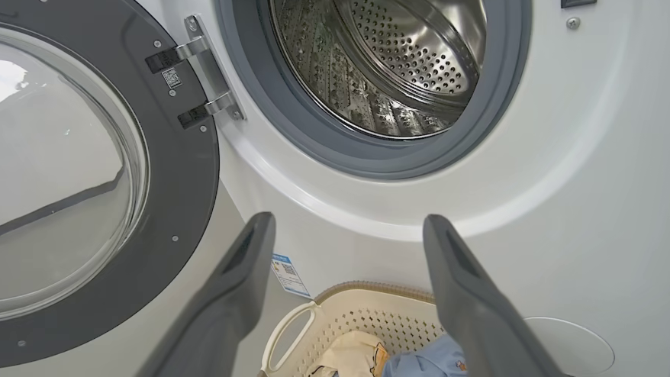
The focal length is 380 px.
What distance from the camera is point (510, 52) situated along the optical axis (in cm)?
27.4

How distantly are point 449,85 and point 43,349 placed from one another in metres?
0.679

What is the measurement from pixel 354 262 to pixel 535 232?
0.256 meters

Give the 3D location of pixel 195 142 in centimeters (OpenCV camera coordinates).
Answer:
(-17.2, -5.6, 45.9)

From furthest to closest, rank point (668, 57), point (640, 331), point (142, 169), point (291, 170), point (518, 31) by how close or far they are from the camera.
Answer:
point (291, 170)
point (142, 169)
point (640, 331)
point (518, 31)
point (668, 57)

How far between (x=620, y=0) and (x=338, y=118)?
1.088ft

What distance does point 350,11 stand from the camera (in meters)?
0.644

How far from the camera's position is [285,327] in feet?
1.591

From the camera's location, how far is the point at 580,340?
39.8 centimetres

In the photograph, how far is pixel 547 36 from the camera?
0.846ft

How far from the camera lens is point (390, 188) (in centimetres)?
43.8

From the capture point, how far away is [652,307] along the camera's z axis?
0.327m

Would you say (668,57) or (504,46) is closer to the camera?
(668,57)

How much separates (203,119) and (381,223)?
0.255m

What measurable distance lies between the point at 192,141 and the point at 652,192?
1.483ft

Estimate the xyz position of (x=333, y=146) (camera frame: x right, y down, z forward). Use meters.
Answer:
(-0.003, -0.049, 0.452)

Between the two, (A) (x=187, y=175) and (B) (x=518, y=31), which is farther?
(A) (x=187, y=175)

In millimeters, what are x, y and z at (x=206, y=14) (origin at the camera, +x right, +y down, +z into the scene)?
(-147, -197, 414)

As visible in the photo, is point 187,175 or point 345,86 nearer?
point 187,175

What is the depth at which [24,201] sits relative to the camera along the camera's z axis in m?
0.388

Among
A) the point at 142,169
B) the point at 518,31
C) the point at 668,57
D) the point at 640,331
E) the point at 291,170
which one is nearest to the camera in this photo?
the point at 668,57

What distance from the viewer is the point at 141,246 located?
17.94 inches

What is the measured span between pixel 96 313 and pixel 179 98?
277 millimetres
